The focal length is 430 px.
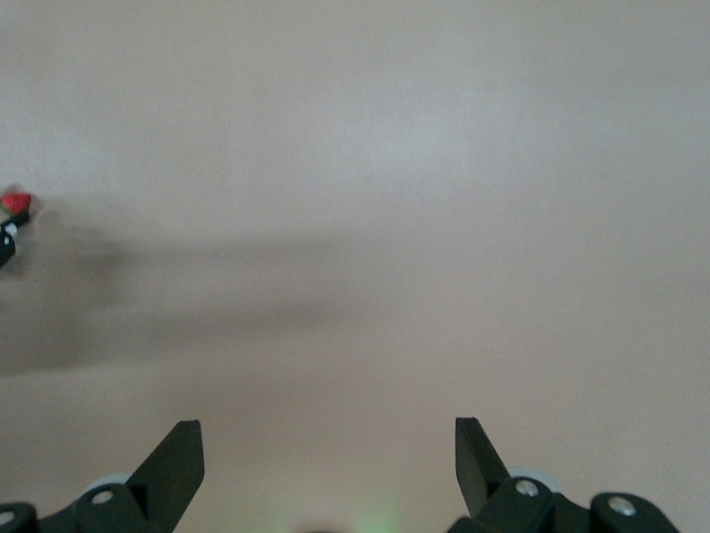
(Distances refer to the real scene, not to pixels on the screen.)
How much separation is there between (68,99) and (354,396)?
0.590 meters

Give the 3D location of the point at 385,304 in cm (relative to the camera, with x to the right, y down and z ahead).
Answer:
(4.2, 5.5, 64.9)

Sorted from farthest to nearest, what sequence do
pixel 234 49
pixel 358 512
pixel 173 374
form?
pixel 358 512
pixel 173 374
pixel 234 49

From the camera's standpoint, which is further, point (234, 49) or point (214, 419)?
point (214, 419)

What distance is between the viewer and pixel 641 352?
2.208 feet

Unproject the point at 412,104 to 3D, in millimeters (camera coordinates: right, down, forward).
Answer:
(74, -224, 587)

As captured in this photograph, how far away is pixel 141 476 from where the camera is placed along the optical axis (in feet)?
0.378

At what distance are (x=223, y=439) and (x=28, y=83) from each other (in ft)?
1.911

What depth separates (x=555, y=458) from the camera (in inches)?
28.01

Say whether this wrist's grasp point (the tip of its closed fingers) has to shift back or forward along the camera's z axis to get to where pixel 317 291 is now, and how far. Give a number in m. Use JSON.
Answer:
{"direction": "forward", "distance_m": 0.479}

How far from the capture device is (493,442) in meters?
0.703

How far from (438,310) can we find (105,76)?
568 millimetres

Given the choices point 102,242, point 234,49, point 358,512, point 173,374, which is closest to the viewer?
point 234,49

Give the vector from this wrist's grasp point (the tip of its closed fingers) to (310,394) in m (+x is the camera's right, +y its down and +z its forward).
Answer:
(-0.065, 0.140, 0.515)

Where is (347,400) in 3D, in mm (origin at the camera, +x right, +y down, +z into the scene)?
(-16, 210, 682)

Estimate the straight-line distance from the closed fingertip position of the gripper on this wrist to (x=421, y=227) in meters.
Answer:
0.487

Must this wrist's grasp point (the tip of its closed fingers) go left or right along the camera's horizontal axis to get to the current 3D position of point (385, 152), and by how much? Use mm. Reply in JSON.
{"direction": "right", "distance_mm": 50}

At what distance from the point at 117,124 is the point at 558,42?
611 mm

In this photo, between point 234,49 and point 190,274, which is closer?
point 234,49

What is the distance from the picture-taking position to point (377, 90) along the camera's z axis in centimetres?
58.3

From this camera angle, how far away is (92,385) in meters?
0.667

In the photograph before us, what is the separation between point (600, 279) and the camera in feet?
2.121

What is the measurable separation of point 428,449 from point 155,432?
1.454 ft

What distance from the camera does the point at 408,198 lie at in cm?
61.5

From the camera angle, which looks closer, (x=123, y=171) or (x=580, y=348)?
(x=123, y=171)

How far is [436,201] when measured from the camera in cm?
61.8

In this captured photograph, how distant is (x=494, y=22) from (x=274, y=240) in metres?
0.420
